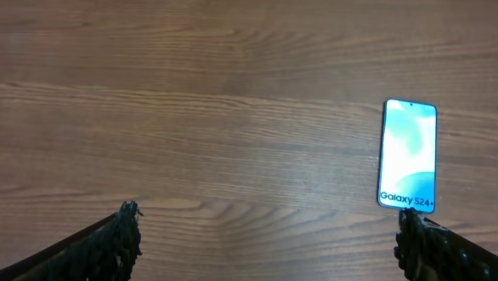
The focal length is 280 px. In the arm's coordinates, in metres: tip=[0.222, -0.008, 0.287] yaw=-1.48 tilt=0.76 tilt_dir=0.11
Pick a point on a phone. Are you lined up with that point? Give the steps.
Phone: at (406, 190)
Going straight down, the gripper lands at: (274, 218)
Offset right in the picture ~ 0.182 m
Offset up in the picture ~ 0.040 m
Picture right, in the arm's axes = (cos(yaw), sin(yaw)) = (cos(-1.48), sin(-1.48)) = (0.091, -0.996)
Picture up, in the arm's axes = (-sin(yaw), cos(yaw)) = (0.996, 0.091)
Move = offset right * picture right + offset up * picture up = 0.182 * (0.091, -0.996) + 0.040 * (0.996, 0.091) = (0.056, -0.178) m
Goal = tip + move = (0.222, -0.008) + (0.056, -0.178) = (0.278, -0.186) m
Distance to move = sqrt(0.056**2 + (-0.178)**2) = 0.187 m
Lined up (within 0.02 m)? 0.187 >= 0.02, so no
